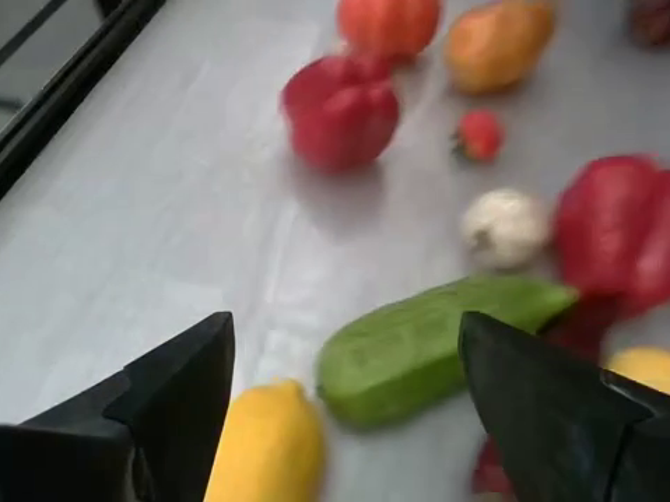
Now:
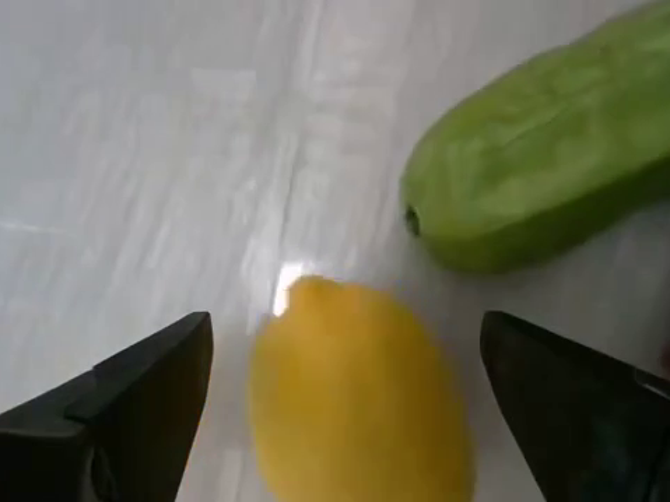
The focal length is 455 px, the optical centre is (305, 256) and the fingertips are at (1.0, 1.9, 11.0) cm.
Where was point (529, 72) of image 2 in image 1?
[379, 312]
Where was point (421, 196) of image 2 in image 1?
[326, 374]
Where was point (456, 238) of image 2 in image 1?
[343, 397]
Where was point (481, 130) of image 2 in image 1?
[352, 340]
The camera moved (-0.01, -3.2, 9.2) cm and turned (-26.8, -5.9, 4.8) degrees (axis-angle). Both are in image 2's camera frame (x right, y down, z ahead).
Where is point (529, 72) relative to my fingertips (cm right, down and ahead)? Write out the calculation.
In image 1: (379, 312)
Lens distortion: small
Without the rotation = (379, 312) rotated by (26.8, 5.9, -4.8) degrees = (430, 82)
Parallax in x = 430 - 529 = -99 px
Pixels from centre = 430 - 305 = 125 px
Depth = (focal length * move right - pixels from centre * move ahead) / parallax = (455 * (-0.01) - 125 * 9.2) / (-99) = (-4.55 - 1150) / (-99) = -1154.55 / (-99) = 11.7 cm
Right of the camera = (x - centre x) * depth / focal length = (529 - 305) * 11.7 / 455 = 5.8 cm
Down from the camera = (y - centre y) * depth / focal length = (72 - 256) * 11.7 / 455 = -4.7 cm
From the fingertips = (right, down, depth) - fingertips = (5.8, -4.7, 11.7) - (1.0, 1.9, 11.0) = (4.8, -6.6, 0.7) cm
Is that point where the fingertips would close? no
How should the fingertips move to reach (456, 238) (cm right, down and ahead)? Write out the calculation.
In image 1: (343, 397)
Lens distortion: small
Without the rotation = (343, 397) rotated by (26.8, 5.9, -4.8) degrees = (392, 174)
Parallax in x = 392 - 456 = -64 px
Pixels from centre = 392 - 305 = 87 px
Depth = (focal length * move right - pixels from centre * move ahead) / parallax = (455 * (-0.01) - 87 * 9.2) / (-64) = (-4.55 - 800.4) / (-64) = -804.95 / (-64) = 12.6 cm
Right of the camera = (x - centre x) * depth / focal length = (456 - 305) * 12.6 / 455 = 4.2 cm
Down from the camera = (y - centre y) * depth / focal length = (238 - 256) * 12.6 / 455 = -0.5 cm
From the fingertips = (right, down, depth) - fingertips = (4.2, -0.5, 12.6) - (1.0, 1.9, 11.0) = (3.2, -2.4, 1.6) cm
Is that point where the fingertips would close? no
